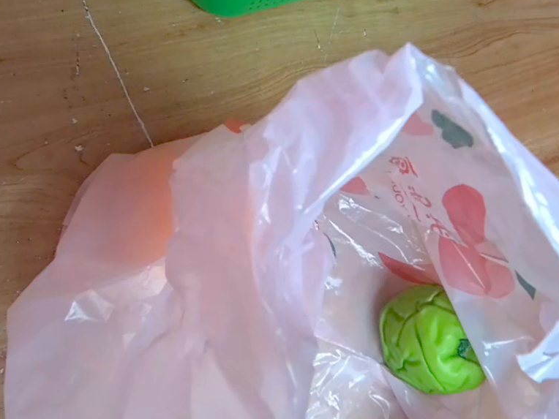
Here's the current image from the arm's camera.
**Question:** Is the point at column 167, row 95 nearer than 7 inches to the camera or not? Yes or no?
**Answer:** No

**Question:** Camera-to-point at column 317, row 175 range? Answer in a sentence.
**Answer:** The distance from the camera to the point at column 317, row 175 is 6.2 inches.

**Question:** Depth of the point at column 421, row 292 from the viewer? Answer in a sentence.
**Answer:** In this image, the depth of the point at column 421, row 292 is roughly 13.2 inches.

